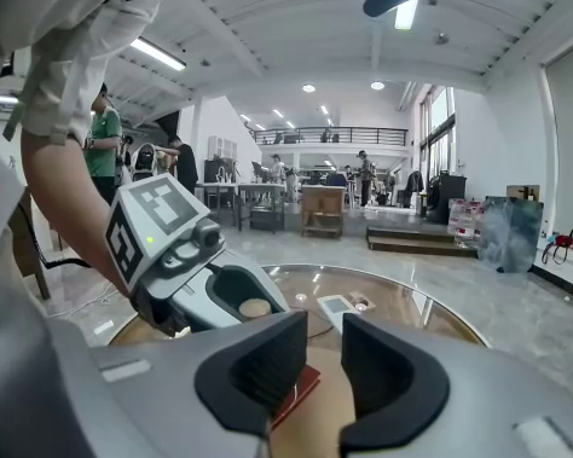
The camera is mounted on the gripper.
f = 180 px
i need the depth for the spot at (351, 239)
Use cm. Approximately 260 centimeters
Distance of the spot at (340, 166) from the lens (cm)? Approximately 724 centimeters
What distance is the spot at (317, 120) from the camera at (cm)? Approximately 672 centimeters
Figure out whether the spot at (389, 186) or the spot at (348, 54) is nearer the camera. The spot at (348, 54)
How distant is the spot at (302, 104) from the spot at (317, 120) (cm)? Approximately 87 centimeters
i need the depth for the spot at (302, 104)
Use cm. Approximately 651 centimeters
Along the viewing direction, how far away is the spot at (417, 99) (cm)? Approximately 484 centimeters
